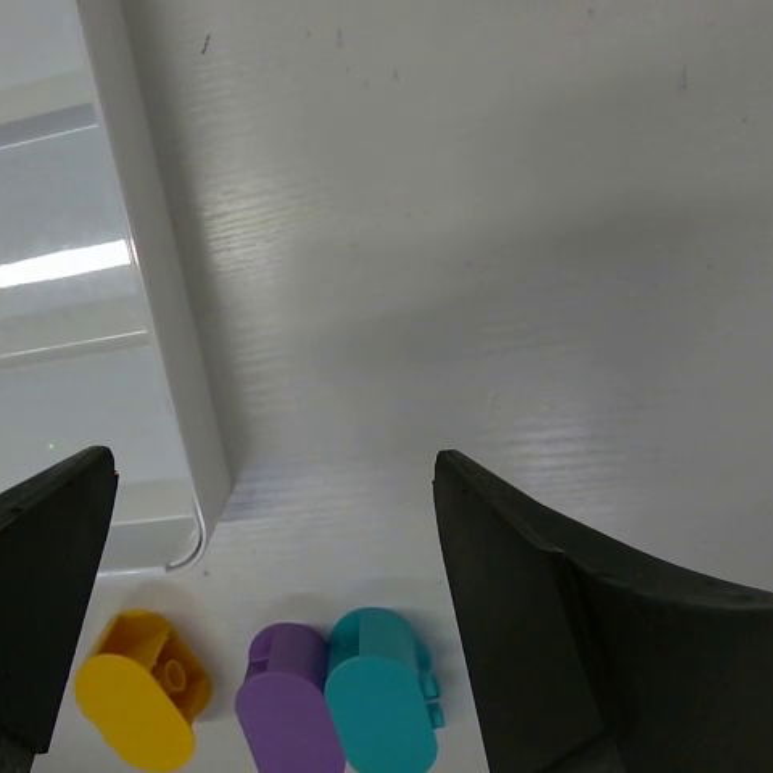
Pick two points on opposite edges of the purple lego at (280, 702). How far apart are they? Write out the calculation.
Physical size ≈ 3.7 cm
Edges: (235, 709), (323, 696)
Apparent size = √((323 - 235)² + (709 - 696)²) = 89 px
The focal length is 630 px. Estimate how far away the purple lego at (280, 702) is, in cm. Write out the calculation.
Depth = focal length · physical size / apparent size = 630 · 3.7 / 89 = 26.2 cm
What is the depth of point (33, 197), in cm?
23.7
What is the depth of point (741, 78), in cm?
20.2
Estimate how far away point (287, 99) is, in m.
0.220
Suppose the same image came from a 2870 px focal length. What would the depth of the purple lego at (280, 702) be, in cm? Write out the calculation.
Depth = focal length · physical size / apparent size = 2870 · 3.7 / 89 = 119.3 cm
